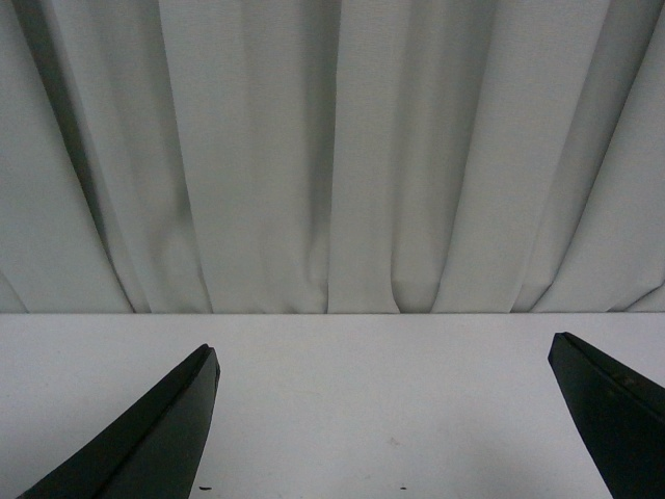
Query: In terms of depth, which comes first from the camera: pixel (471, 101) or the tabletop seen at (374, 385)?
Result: pixel (471, 101)
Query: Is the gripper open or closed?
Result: Open
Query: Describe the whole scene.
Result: A plain, pale surface lies in front of a pale grey curtain hanging in soft vertical folds. Two dark gripper fingers reach in from the lower left and lower right. Nothing is held between them, and the surface is empty apart from a few small marks.
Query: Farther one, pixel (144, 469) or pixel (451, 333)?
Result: pixel (451, 333)
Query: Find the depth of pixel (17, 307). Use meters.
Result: 0.511 m
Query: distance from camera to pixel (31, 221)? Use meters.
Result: 0.426 m
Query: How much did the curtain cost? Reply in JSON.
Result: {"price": null, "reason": "can't tell the price from a photo"}
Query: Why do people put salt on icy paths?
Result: Salt lowers the freezing point of water, which helps the ice melt.
